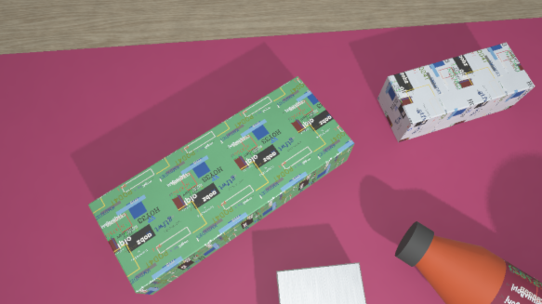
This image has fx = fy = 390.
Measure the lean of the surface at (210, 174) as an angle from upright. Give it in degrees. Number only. 90
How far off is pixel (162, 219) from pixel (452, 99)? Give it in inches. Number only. 9.4
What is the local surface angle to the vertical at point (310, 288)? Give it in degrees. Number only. 90
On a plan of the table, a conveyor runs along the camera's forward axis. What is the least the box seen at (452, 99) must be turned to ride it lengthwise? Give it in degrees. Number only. 75
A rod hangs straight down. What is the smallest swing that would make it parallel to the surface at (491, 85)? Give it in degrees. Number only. 90
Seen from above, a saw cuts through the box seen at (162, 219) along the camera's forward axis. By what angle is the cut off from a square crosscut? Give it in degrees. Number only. 35
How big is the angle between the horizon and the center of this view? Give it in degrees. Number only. 68
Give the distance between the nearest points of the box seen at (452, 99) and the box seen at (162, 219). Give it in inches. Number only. 1.9
